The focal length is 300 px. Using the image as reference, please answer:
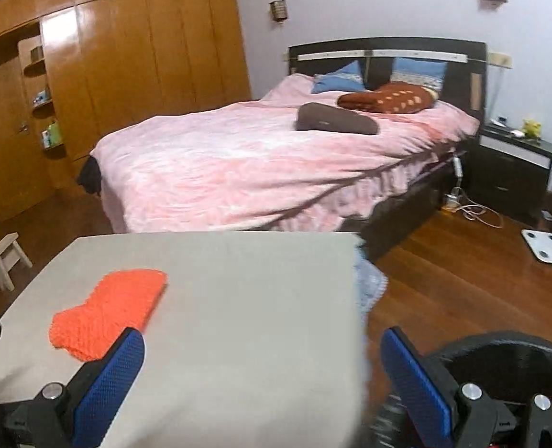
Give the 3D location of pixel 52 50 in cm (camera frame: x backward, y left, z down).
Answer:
(-183.3, 210.7, -177.0)

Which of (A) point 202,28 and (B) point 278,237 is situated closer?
(B) point 278,237

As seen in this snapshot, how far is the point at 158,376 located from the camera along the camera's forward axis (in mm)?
248

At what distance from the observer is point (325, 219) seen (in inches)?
34.14

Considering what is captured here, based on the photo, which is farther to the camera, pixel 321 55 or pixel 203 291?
pixel 321 55

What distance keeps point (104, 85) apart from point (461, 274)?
10.600 feet

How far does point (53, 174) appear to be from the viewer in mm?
2470

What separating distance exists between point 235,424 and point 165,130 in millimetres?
1532

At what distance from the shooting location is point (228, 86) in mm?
3225

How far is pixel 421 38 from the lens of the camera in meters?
1.58

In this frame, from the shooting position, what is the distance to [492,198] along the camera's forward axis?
54.14 inches

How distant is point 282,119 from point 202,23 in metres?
2.40

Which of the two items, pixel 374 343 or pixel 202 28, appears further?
pixel 202 28

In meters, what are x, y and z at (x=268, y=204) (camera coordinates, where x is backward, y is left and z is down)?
(-0.720, 0.018, -0.048)

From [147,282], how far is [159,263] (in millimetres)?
81

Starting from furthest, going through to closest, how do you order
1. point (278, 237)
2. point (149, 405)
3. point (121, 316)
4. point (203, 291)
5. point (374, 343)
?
point (374, 343)
point (278, 237)
point (203, 291)
point (121, 316)
point (149, 405)

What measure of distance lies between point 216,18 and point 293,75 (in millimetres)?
1414

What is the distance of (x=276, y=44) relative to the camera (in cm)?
273.9

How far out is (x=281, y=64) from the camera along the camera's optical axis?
111.32 inches

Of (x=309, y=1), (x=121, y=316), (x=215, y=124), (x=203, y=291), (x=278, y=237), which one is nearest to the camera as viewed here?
(x=121, y=316)

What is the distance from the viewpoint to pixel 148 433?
0.625 ft

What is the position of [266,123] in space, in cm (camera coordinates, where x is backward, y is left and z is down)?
(-128.0, 3.9, -45.9)

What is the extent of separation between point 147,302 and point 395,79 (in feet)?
6.76
